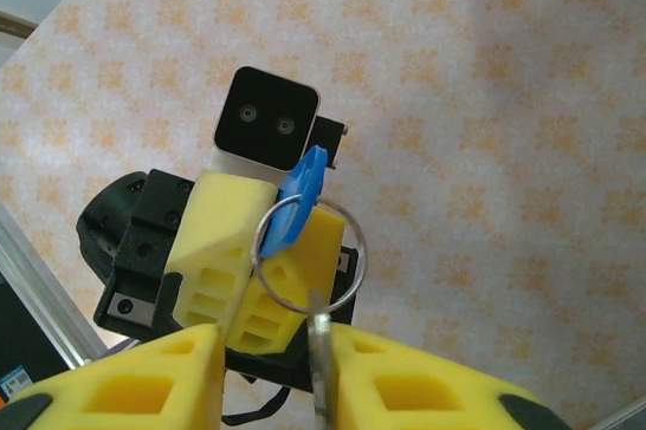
Question: How far ahead along the tool axis is the blue tag at (303,181) from the TCP (cm)? Roughly is fine. Write numbers in words.
Answer: two centimetres

Question: Determine whether the gripper is lined up with the blue tag at (303,181) to a tolerance of 1 centimetre. (yes/no)
Answer: no

